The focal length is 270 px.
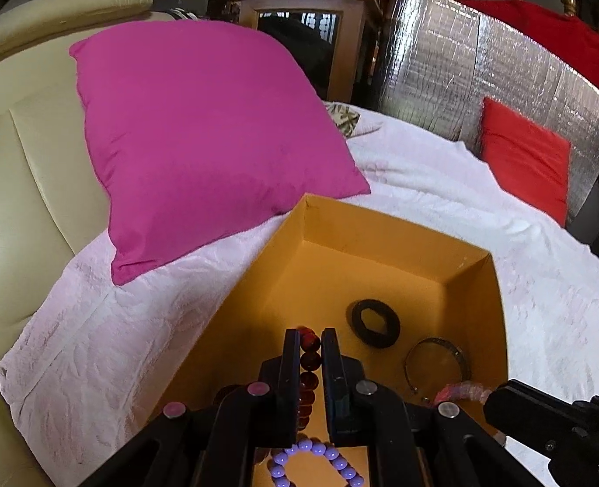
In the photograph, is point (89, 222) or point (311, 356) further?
point (89, 222)

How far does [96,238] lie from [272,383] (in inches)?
11.86

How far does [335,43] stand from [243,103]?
593mm

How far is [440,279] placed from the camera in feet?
0.844

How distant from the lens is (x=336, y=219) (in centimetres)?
26.8

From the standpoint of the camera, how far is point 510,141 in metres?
0.642

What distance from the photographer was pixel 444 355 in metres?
0.194

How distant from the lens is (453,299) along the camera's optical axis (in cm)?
24.1

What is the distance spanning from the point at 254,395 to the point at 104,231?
1.005ft

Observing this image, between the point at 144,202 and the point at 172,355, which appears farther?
the point at 144,202

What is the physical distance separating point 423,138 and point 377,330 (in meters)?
0.502

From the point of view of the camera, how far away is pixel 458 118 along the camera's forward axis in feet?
2.580

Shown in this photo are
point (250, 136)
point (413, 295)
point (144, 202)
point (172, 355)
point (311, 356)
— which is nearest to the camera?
point (311, 356)

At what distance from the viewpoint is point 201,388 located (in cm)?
15.0

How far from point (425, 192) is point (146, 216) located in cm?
46.3

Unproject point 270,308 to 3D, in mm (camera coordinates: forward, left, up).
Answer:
(228, 25, -56)

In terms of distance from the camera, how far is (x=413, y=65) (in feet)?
2.443

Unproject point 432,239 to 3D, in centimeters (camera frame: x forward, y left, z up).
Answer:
(23.7, -12.8, 0.5)

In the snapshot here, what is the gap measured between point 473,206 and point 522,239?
0.126m

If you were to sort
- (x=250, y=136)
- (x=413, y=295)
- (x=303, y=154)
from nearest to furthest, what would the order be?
(x=413, y=295) < (x=250, y=136) < (x=303, y=154)

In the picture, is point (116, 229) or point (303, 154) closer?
point (116, 229)

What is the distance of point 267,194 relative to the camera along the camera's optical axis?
297 mm

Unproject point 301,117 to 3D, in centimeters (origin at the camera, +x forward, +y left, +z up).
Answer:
(34.4, -0.2, 17.4)
